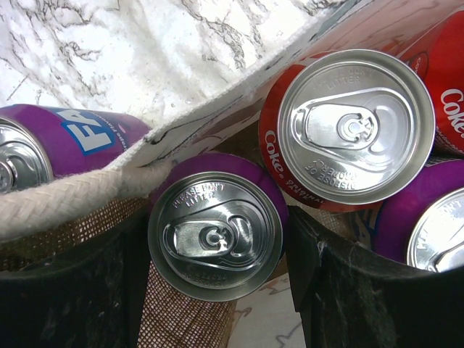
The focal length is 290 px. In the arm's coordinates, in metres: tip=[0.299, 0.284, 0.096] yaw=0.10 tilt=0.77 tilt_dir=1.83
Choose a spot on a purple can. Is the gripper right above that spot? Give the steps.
Purple can: pixel (213, 235)
Going straight down, the gripper lands at: (220, 210)
Gap right in the picture: about 0.004 m
Gap up in the picture: about 0.000 m
Picture right, in the arm's axes = (cos(yaw), sin(yaw)) = (cos(0.10), sin(0.10)) = (0.995, 0.100)
Picture up, in the arm's axes = (-sin(yaw), cos(yaw)) = (-0.100, 0.995)
Move = gap right * picture right + gap up * picture up = 0.004 * (0.995, 0.100) + 0.000 * (-0.100, 0.995) = (0.004, 0.000) m
New position = tip + move = (0.299, 0.284) + (0.004, 0.000) = (0.303, 0.284) m
Distance to move = sqrt(0.004^2 + 0.000^2) = 0.004 m
Lined up (within 0.02 m)? 0.004 < 0.02, so yes
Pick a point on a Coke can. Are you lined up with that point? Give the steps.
Coke can: pixel (354, 122)
Going straight down, the gripper lands at: (220, 210)
Gap right in the picture: about 0.055 m
Gap up in the picture: about 0.043 m
Picture right, in the arm's axes = (cos(yaw), sin(yaw)) = (cos(0.10), sin(0.10)) = (0.995, 0.100)
Picture up, in the arm's axes = (-sin(yaw), cos(yaw)) = (-0.100, 0.995)
Move = gap right * picture right + gap up * picture up = 0.055 * (0.995, 0.100) + 0.043 * (-0.100, 0.995) = (0.050, 0.048) m
New position = tip + move = (0.299, 0.284) + (0.050, 0.048) = (0.349, 0.332) m
Distance to move = sqrt(0.050^2 + 0.048^2) = 0.069 m
Lined up (within 0.02 m)? 0.069 >= 0.02, so no
